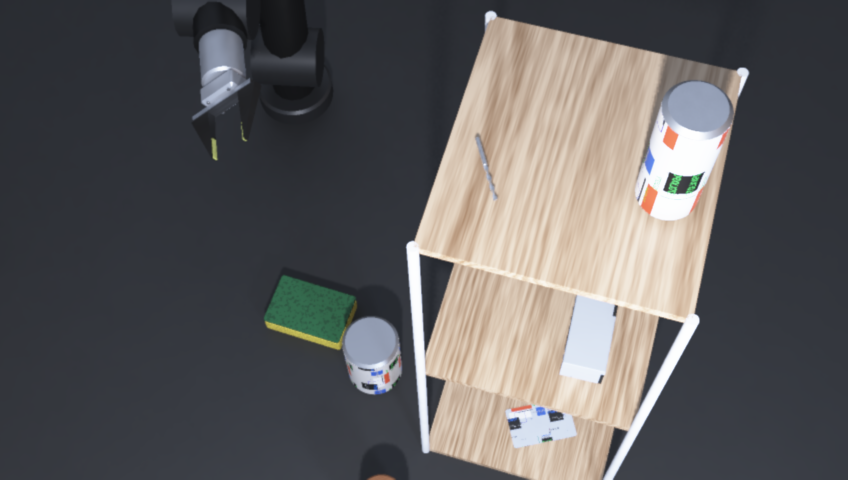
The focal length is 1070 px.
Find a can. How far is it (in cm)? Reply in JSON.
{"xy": [372, 354], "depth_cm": 138.4}
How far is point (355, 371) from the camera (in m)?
1.407
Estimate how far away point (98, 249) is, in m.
1.584
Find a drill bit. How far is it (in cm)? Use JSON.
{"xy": [485, 166], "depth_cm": 92.2}
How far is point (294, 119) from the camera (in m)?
1.658
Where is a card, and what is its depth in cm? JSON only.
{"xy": [538, 425], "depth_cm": 144.1}
